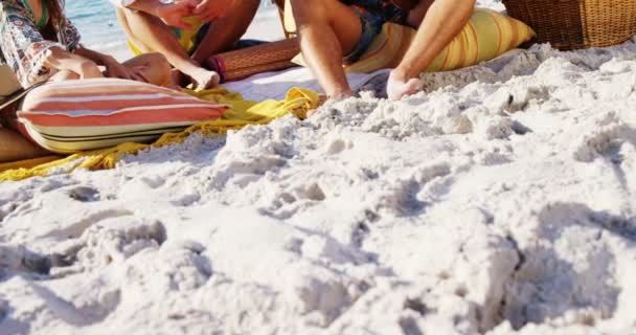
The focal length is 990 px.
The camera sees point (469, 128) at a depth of 190.8 centimeters.
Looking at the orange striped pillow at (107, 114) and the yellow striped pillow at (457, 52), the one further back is the yellow striped pillow.
